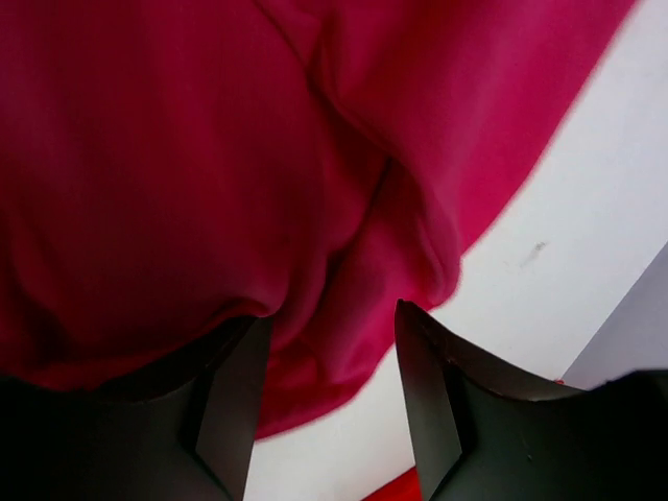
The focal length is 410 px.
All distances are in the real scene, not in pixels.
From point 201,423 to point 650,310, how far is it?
58.2cm

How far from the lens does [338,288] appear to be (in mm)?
141

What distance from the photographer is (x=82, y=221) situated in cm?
9.3

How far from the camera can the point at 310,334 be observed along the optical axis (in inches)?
5.97

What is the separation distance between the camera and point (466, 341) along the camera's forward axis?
0.325 ft

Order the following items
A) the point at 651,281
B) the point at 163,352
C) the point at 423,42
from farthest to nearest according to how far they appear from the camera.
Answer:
the point at 651,281 → the point at 163,352 → the point at 423,42

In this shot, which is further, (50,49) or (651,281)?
(651,281)

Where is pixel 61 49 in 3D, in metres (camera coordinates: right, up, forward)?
(-0.051, 0.038, 0.077)

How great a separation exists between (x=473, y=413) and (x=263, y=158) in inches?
3.04

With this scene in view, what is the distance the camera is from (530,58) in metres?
0.118

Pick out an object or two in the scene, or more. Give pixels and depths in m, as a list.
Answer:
- magenta cloth (210, 157): 0.099 m

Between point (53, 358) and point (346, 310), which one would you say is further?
point (346, 310)

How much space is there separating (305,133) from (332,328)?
0.070 m

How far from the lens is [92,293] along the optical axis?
0.104 m

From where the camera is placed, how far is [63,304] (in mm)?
102

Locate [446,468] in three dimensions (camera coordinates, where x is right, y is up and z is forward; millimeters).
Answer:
(22, -41, 77)

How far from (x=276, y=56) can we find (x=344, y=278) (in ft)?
0.236

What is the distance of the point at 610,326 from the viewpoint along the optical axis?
53.5 centimetres
